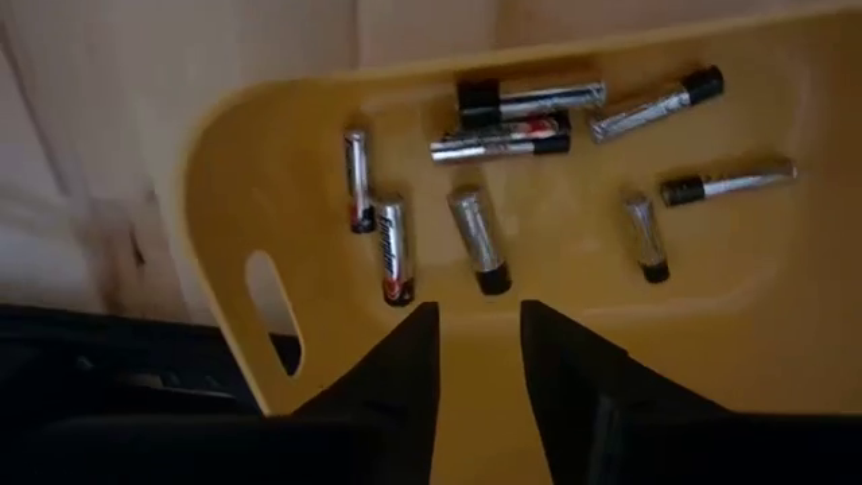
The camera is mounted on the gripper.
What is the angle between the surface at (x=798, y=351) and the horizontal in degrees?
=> Approx. 84 degrees.
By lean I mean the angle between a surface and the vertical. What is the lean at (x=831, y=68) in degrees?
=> Approx. 43 degrees.
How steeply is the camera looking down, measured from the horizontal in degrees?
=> Approx. 60 degrees.
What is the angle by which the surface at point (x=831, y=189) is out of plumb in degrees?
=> Approx. 16 degrees.
